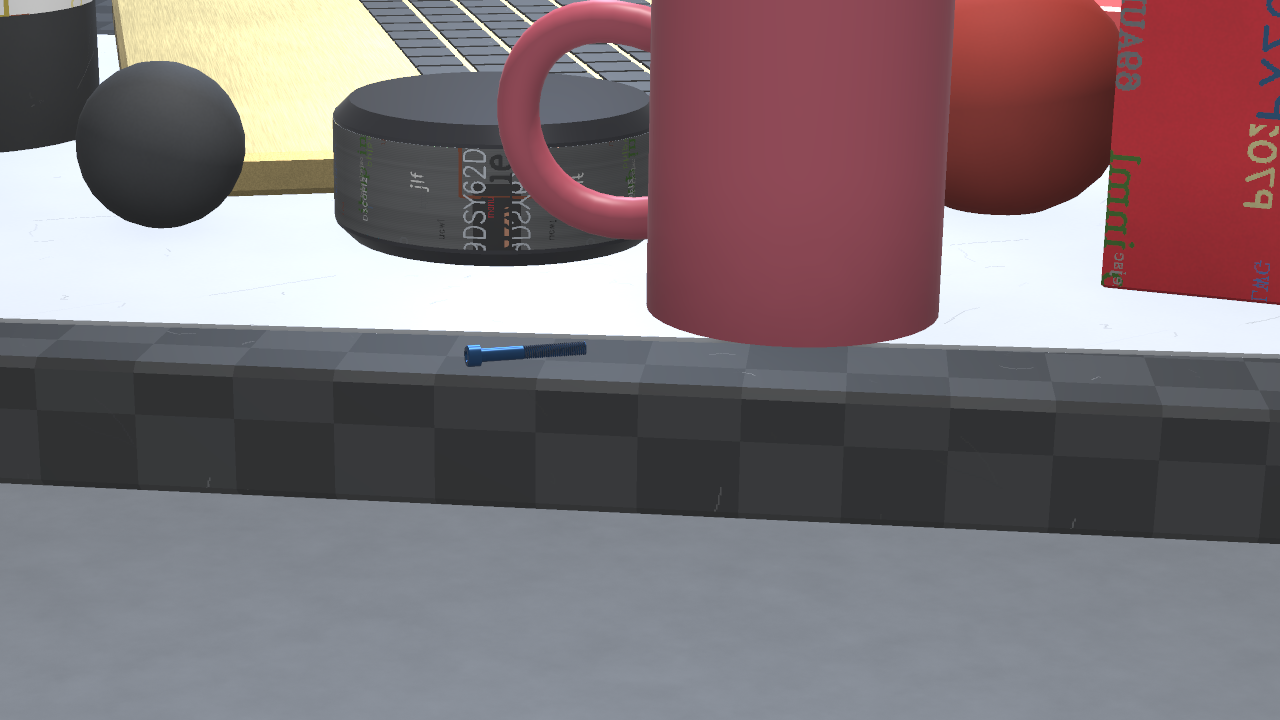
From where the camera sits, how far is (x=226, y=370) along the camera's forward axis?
503mm

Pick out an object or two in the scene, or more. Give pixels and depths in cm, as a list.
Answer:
- bolt (521, 352): 50.6 cm
- can (461, 176): 57.3 cm

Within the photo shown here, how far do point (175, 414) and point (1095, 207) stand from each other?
0.28 m

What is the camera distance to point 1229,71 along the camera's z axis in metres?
0.55

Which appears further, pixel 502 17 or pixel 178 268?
pixel 502 17

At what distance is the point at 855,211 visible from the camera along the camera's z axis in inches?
20.15

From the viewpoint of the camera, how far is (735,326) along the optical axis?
52.1 cm

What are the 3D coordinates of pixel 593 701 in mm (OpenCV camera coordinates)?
(-39, 286, 1994)

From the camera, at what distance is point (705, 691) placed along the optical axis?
79.41 inches

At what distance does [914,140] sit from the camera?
20.30 inches

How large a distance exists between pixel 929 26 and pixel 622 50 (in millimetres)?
327

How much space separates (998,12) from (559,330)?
161mm

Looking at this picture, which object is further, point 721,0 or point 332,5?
point 332,5

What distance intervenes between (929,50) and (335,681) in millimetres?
1583

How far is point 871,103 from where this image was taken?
50.6cm

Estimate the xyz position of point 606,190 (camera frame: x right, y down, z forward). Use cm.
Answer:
(-0.8, -4.2, 58.4)

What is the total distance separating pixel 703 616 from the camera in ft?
7.13

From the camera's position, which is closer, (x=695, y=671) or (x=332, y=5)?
(x=332, y=5)
